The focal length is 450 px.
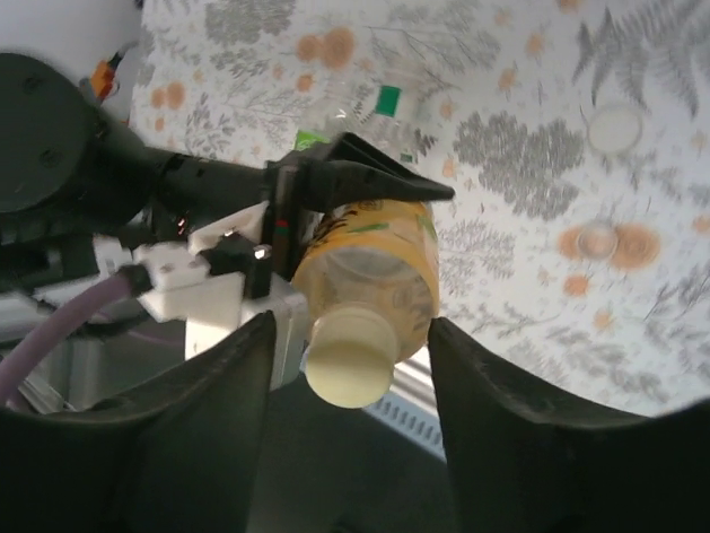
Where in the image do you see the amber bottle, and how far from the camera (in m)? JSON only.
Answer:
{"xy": [370, 262], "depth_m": 0.171}

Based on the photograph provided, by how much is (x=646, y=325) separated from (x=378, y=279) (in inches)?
12.73

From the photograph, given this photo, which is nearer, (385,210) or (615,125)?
(385,210)

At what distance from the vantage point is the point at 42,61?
15.5 centimetres

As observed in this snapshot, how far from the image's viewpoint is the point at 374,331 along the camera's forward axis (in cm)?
14.5

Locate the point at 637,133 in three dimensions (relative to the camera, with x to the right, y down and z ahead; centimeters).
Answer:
(23.5, -11.1, 36.6)

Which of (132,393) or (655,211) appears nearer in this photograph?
(132,393)

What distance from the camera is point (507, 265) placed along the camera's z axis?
0.433 meters

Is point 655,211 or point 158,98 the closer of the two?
point 655,211

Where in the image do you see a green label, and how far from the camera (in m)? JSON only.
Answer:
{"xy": [382, 104], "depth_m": 0.426}

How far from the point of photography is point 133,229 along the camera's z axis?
8.81 inches

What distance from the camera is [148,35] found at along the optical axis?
2.180ft

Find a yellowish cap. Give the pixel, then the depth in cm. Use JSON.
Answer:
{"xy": [349, 356], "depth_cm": 14.2}

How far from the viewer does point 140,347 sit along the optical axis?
0.766m

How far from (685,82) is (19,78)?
43.2 centimetres

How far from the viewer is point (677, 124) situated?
352 mm

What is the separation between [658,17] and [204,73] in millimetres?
526

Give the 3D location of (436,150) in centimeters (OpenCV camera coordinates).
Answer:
(8.4, -11.9, 45.7)

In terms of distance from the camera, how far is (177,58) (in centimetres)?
63.7

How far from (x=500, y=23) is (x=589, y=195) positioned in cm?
18.1
